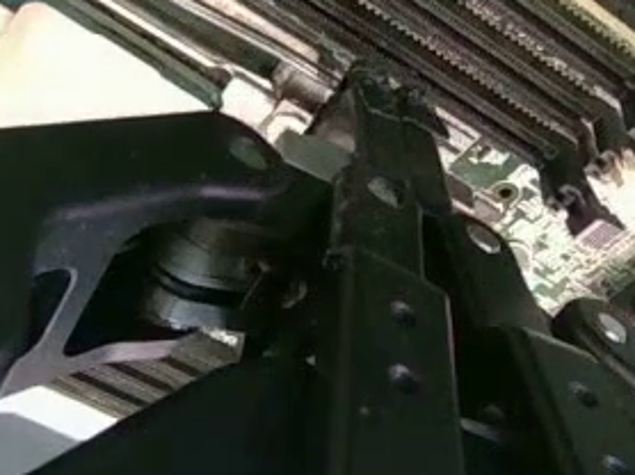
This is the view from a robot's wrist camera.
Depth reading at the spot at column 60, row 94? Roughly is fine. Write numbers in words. Sixteen centimetres
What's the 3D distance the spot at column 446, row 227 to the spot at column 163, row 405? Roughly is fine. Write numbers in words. Six centimetres
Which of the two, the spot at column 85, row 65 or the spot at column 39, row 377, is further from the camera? The spot at column 85, row 65
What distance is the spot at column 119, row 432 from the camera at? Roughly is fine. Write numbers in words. Seven centimetres
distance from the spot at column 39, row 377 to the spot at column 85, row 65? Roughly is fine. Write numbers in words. Eight centimetres
